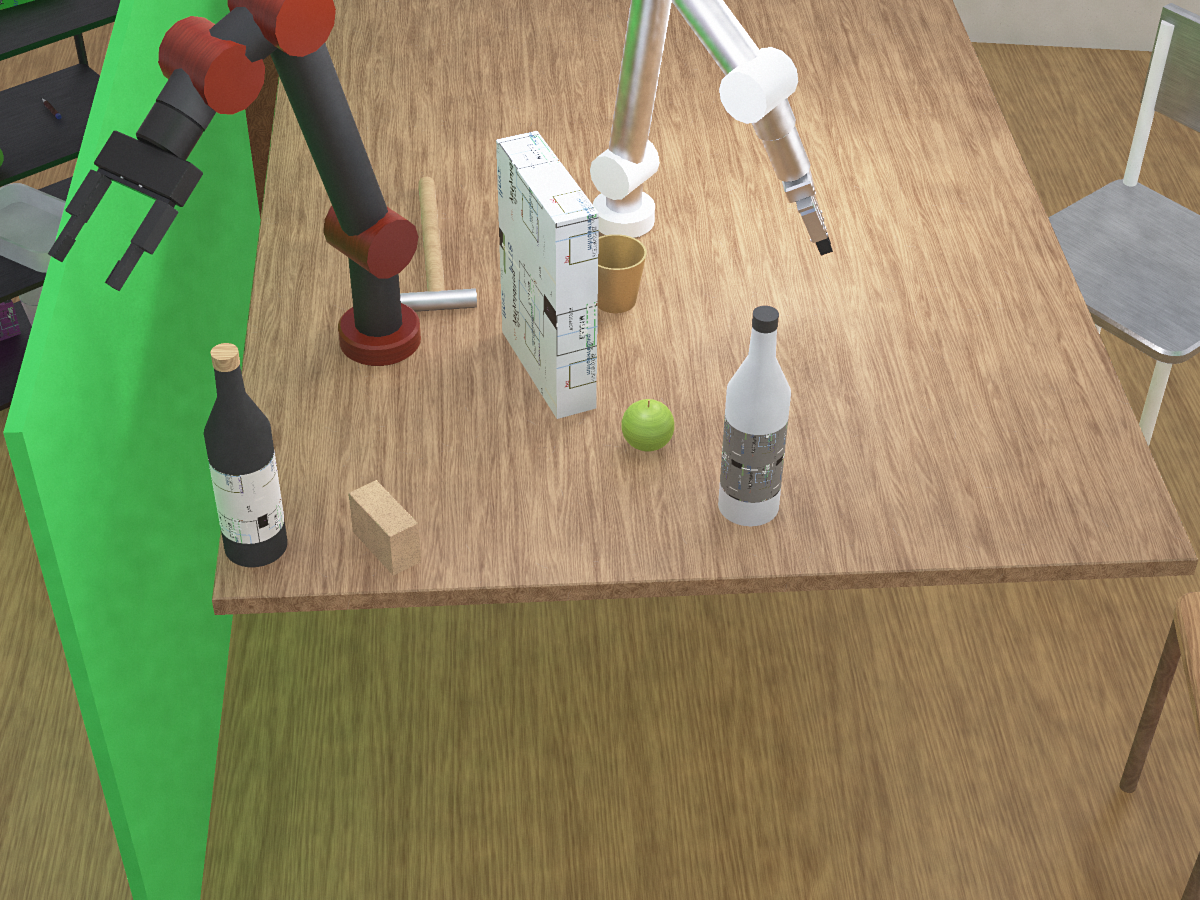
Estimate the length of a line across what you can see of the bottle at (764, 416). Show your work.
Actual size: about 7.4 cm
Edge pixels: (725, 413), (788, 418)
Size in the image = sqrt((788 - 725)^2 + (418 - 413)^2) = 63 px
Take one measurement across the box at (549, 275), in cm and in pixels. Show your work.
Actual size: about 35.1 cm
Edge pixels: (546, 143), (554, 414)
Size in the image = sqrt((554 - 546)^2 + (414 - 143)^2) = 271 px
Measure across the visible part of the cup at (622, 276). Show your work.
Actual size: about 11.0 cm
Edge pixels: (622, 235), (622, 312)
Size in the image = 312 - 235 = 77 px
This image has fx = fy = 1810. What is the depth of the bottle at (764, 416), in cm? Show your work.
Depth = focal length * actual size / size in the image = 1810 * 7.4 / 63 = 212.6 cm
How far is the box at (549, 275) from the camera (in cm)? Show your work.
Depth = focal length * actual size / size in the image = 1810 * 35.1 / 271 = 234.4 cm
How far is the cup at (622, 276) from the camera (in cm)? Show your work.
Depth = focal length * actual size / size in the image = 1810 * 11.0 / 77 = 258.6 cm
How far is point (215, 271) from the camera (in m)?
3.322
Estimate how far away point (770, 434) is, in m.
2.134
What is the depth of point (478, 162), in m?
2.834
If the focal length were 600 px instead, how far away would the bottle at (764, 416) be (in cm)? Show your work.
Depth = focal length * actual size / size in the image = 600 * 7.4 / 63 = 70.5 cm
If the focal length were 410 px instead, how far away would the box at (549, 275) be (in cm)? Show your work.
Depth = focal length * actual size / size in the image = 410 * 35.1 / 271 = 53.1 cm
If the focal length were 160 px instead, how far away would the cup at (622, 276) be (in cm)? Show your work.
Depth = focal length * actual size / size in the image = 160 * 11.0 / 77 = 22.9 cm
